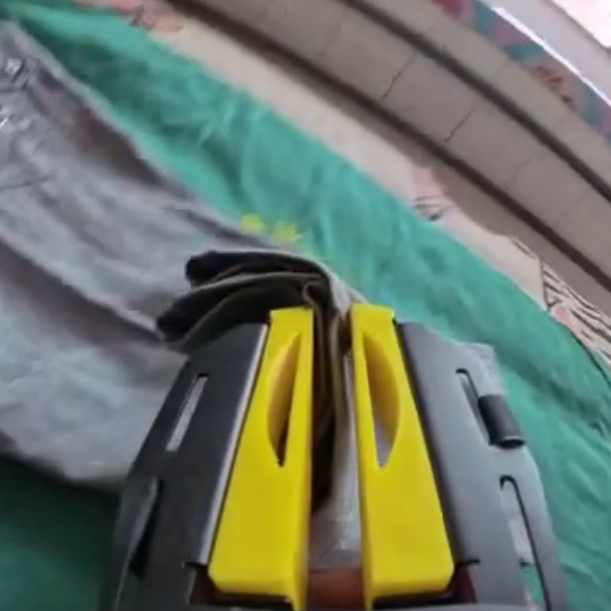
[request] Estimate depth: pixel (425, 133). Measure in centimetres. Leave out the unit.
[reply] 123.4
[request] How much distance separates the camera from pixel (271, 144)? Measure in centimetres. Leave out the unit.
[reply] 55.2
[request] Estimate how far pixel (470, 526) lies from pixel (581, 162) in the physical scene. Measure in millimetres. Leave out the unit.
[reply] 1404
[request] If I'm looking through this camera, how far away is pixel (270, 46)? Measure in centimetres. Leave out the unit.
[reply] 120.5
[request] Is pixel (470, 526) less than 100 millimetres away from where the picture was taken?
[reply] Yes.
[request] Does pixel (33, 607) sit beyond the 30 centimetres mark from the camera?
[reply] No.
